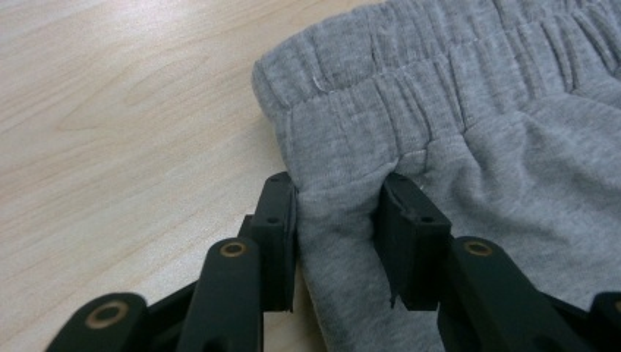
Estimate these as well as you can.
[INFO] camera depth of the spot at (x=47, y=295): 4.0 in.
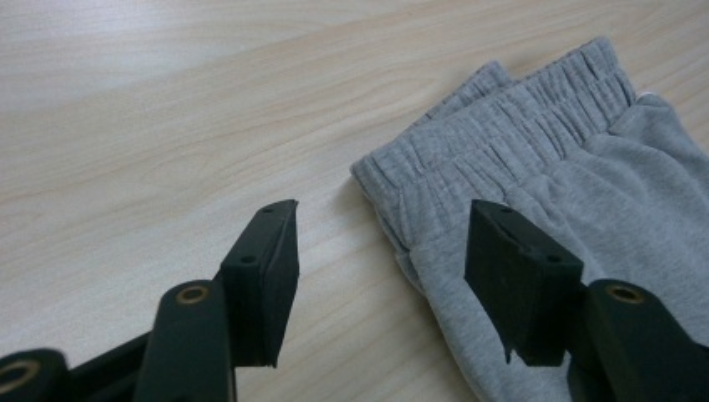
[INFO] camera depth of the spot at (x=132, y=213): 6.1 in.
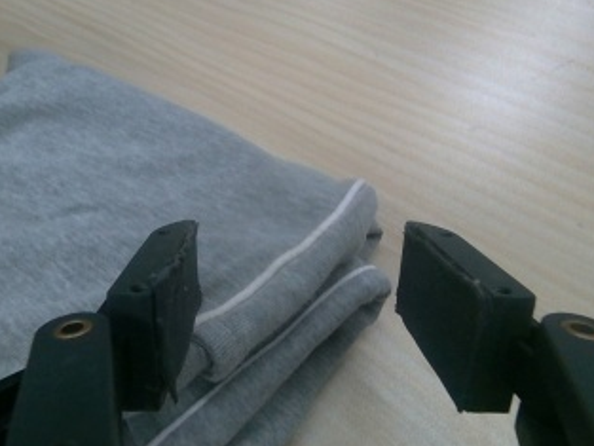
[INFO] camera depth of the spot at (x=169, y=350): 2.8 in.
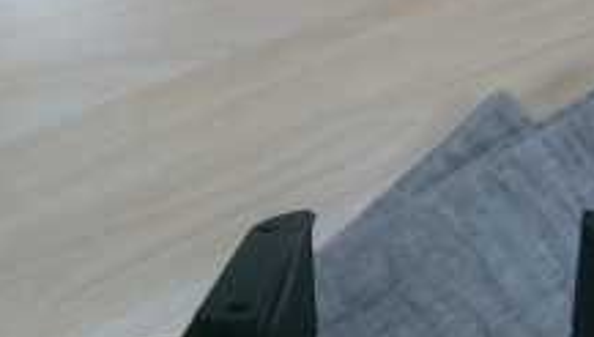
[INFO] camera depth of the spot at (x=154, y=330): 7.3 in.
